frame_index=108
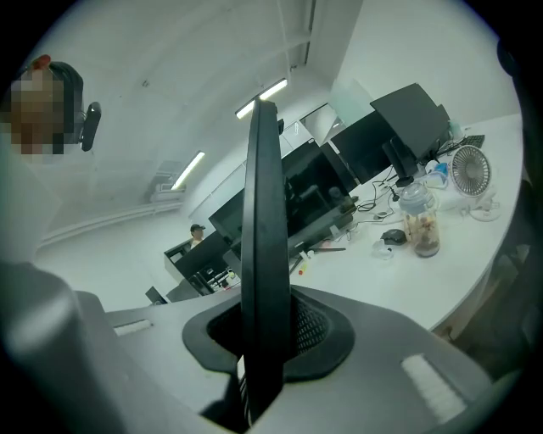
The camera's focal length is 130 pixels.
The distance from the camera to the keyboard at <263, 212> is nine centimetres.
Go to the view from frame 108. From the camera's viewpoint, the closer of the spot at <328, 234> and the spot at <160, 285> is the spot at <328, 234>.
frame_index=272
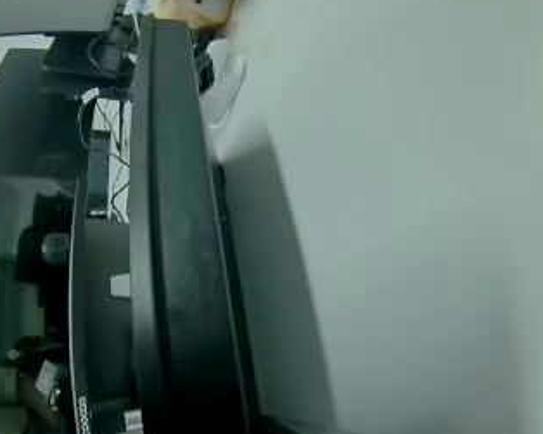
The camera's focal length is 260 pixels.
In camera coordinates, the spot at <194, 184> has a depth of ten centimetres.
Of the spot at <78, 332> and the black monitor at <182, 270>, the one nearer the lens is the black monitor at <182, 270>.
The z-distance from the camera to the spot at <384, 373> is nine centimetres.
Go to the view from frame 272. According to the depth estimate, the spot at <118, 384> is twenty-seven centimetres from the camera.
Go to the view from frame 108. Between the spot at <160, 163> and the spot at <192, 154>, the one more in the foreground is the spot at <160, 163>.
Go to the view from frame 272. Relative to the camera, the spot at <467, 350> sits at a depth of seven centimetres.
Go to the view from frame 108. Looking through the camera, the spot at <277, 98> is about two hundred sixty-one centimetres away.
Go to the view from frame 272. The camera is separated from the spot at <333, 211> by twelve centimetres.
